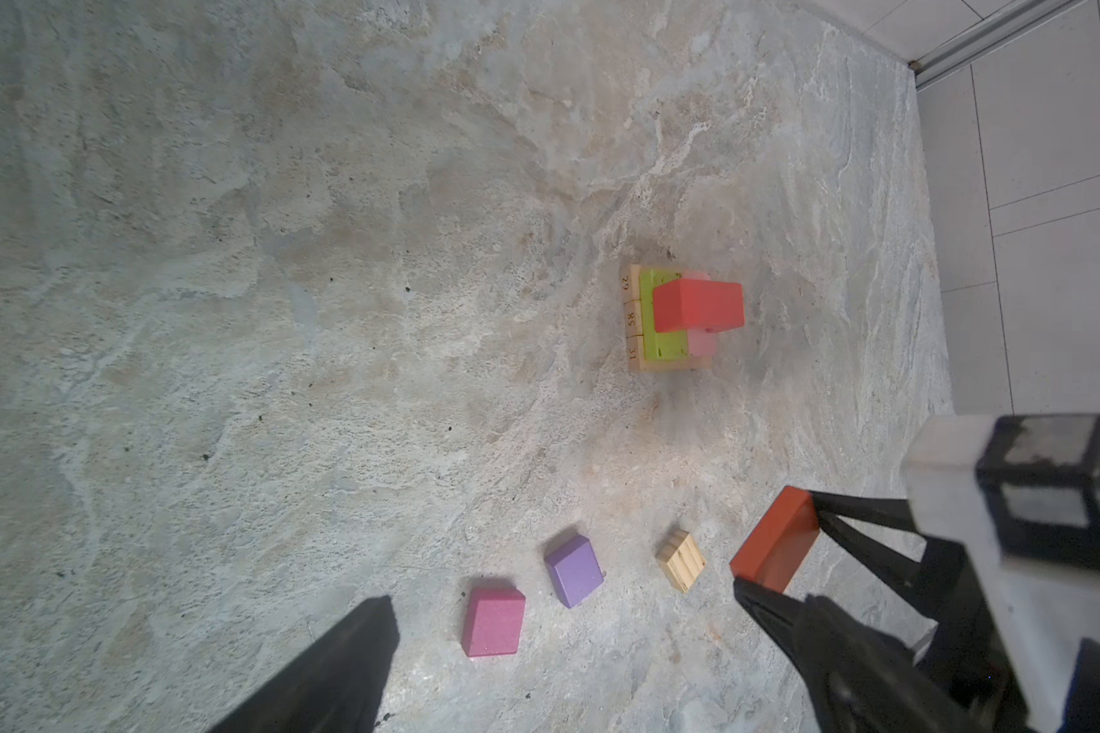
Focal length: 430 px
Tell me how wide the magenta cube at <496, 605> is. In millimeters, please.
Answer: 33mm
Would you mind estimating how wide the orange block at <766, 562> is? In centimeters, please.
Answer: 3.2cm
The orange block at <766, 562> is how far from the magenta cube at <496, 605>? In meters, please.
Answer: 0.155m
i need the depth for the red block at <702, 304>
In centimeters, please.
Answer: 29.0cm
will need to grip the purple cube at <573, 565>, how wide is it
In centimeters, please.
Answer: 3.1cm
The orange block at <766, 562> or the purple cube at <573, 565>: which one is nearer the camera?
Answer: The orange block
